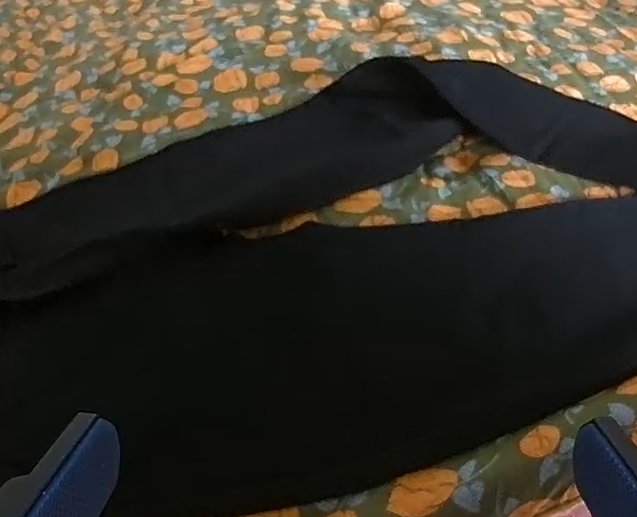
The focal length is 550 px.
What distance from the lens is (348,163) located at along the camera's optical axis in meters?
0.515

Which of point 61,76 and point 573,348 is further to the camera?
point 61,76

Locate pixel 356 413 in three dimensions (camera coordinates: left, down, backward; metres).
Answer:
(-0.024, 0.100, -0.343)

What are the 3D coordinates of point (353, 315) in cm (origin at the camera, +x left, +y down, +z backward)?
(-2.5, 4.1, -39.0)

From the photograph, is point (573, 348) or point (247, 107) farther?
point (247, 107)

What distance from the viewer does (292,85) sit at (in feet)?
2.173

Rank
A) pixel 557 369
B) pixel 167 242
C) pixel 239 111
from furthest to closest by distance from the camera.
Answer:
pixel 239 111
pixel 167 242
pixel 557 369

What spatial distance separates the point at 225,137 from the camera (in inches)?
23.34

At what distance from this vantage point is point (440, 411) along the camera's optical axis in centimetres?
33.4

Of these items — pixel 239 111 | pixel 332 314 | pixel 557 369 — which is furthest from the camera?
pixel 239 111

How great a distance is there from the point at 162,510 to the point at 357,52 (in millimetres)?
597

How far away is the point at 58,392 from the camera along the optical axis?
368 mm

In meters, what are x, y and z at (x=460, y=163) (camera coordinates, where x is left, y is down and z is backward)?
(-0.141, -0.095, -0.529)

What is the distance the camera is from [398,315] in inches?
15.12

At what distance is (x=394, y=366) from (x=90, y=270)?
26.9 centimetres

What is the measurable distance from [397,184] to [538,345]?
0.216m

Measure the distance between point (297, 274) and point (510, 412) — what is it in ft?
0.619

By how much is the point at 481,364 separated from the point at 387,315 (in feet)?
0.249

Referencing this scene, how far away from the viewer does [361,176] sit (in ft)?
1.665

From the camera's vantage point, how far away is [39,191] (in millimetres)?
580

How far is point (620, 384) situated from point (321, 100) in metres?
0.443

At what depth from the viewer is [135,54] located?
2.620 ft

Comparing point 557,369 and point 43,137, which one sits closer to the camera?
point 557,369
